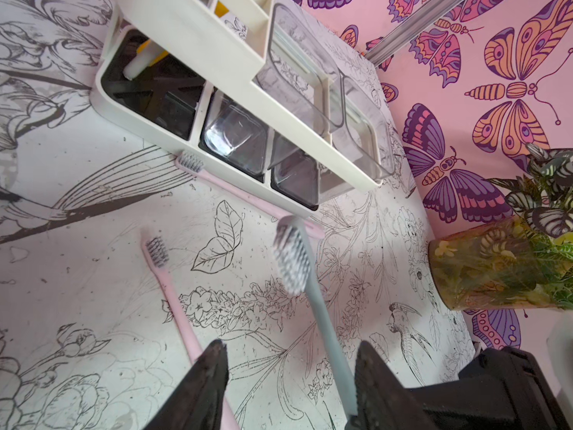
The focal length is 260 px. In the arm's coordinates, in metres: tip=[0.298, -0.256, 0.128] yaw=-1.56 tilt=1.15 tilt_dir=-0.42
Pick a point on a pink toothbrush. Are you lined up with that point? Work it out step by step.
Pink toothbrush: at (187, 161)
Going straight down, the gripper lands at: (170, 359)
Gap right in the image ~ -0.021 m, after correcting for the viewing angle (in raw pixels, the point is right of the landing spot)
Gap up in the image ~ 0.131 m
Image right, in the arm's axes = (cos(yaw), sin(yaw)) = (cos(-1.56), sin(-1.56)) = (0.011, -1.000)
Image up, in the arm's axes = (-sin(yaw), cos(yaw)) = (1.000, 0.011)
Move = gap right * image right + gap up * image up = -0.021 * (0.011, -1.000) + 0.131 * (1.000, 0.011) = (0.131, 0.022) m
New position = tip + move = (0.298, -0.256) + (0.131, 0.022) = (0.429, -0.234) m
Length of the move = sqrt(0.131**2 + 0.022**2) = 0.133 m
Lined up (within 0.02 m)? 0.133 >= 0.02, so no
